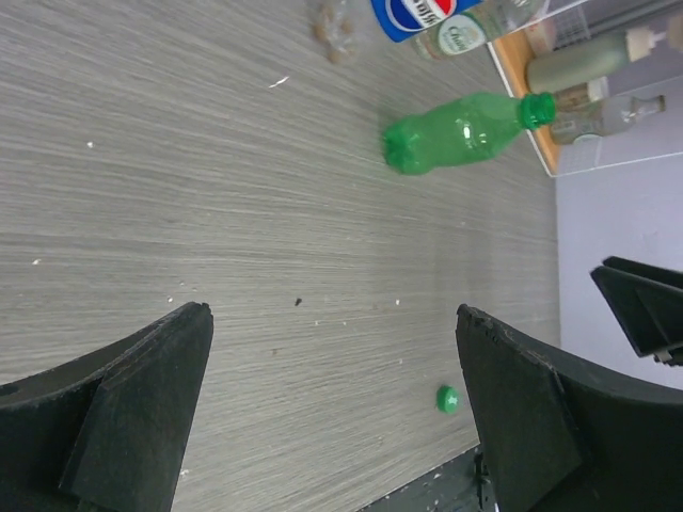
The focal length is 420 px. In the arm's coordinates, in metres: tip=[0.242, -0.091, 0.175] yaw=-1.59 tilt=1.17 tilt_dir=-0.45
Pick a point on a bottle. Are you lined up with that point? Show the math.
Bottle: pixel (471, 128)
Going straight down, the gripper lands at: (153, 308)
Offset right in the picture ≈ 0.224 m
Offset up in the picture ≈ 0.155 m
Picture right, in the arm's axes = (cos(yaw), sin(yaw)) = (cos(-1.59), sin(-1.59)) = (-0.019, -1.000)
Picture up, in the arm's axes = (-sin(yaw), cos(yaw)) = (1.000, -0.019)
Move = offset right * picture right + offset up * picture up = 0.224 * (-0.019, -1.000) + 0.155 * (1.000, -0.019) = (0.151, -0.227) m
Target = tip + move = (0.242, -0.091) + (0.151, -0.227) = (0.393, -0.318) m
Distance to move = sqrt(0.151^2 + (-0.227)^2) = 0.273 m
Lined up (within 0.02 m)? 0.273 >= 0.02, so no
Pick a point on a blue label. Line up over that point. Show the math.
Blue label: pixel (401, 18)
Going straight down, the gripper lands at: (153, 308)
Offset right in the picture ≈ 0.141 m
Offset up in the picture ≈ 0.223 m
Picture right, in the arm's axes = (cos(yaw), sin(yaw)) = (cos(-1.59), sin(-1.59)) = (-0.019, -1.000)
Picture up, in the arm's axes = (-sin(yaw), cos(yaw)) = (1.000, -0.019)
Move = offset right * picture right + offset up * picture up = 0.141 * (-0.019, -1.000) + 0.223 * (1.000, -0.019) = (0.220, -0.145) m
Target = tip + move = (0.242, -0.091) + (0.220, -0.145) = (0.462, -0.236) m
Distance to move = sqrt(0.220^2 + (-0.145)^2) = 0.263 m
Lined up to begin with (within 0.02 m)? 0.263 >= 0.02, so no
